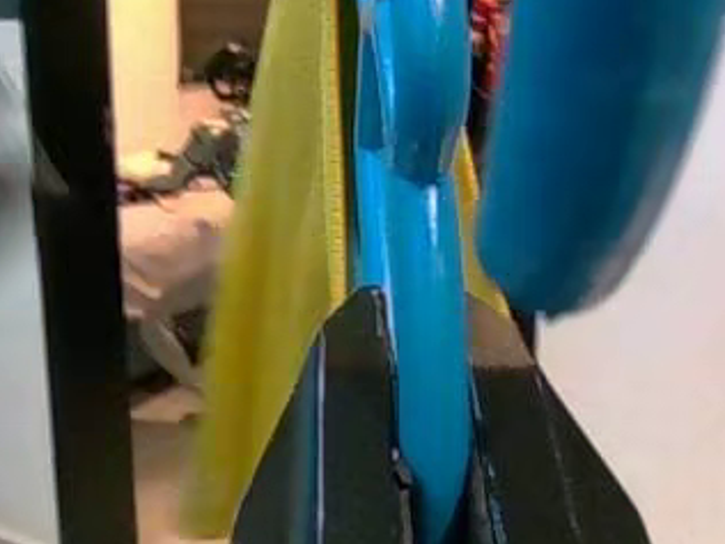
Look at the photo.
From the camera's point of view, is the spot at pixel <340, 269> or the spot at pixel <666, 30> farther away?
Answer: The spot at pixel <340, 269>
How far do you reckon the spot at pixel <466, 439> is from the spot at pixel <666, 30> in mm?
Answer: Roughly 34mm
What is the depth value of the spot at pixel <466, 439> in mm?
Answer: Roughly 75mm
Is distance camera to the spot at pixel <317, 414> smaller than 150mm? Reply YES or NO.
Answer: YES
Estimate the distance between the camera and the spot at pixel <638, 1>. (Unit: mm)
Answer: Roughly 60mm
